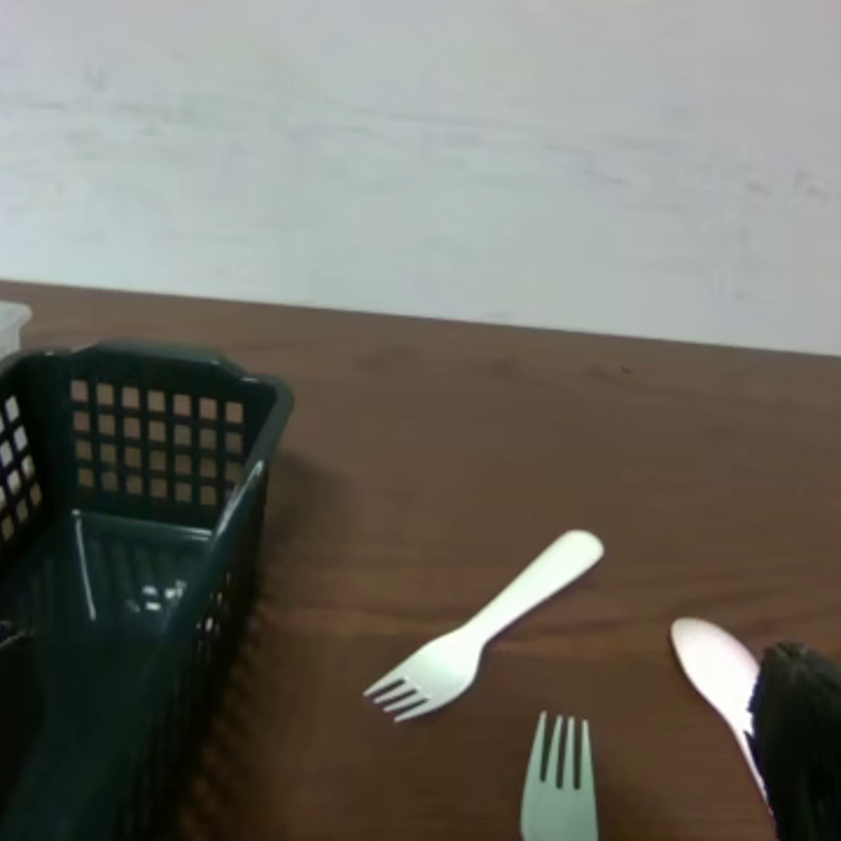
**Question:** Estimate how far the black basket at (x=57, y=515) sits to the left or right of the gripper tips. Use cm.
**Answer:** left by 16.2

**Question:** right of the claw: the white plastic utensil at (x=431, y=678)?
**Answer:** Yes

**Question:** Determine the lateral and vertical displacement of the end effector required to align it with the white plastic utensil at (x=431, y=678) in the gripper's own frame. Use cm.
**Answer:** right by 1.5 and down by 15.2

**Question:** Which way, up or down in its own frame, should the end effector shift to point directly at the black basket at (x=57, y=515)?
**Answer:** down

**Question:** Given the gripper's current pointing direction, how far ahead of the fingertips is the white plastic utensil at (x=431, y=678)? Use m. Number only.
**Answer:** 0.163

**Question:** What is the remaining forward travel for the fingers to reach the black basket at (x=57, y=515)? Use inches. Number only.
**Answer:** 9.4

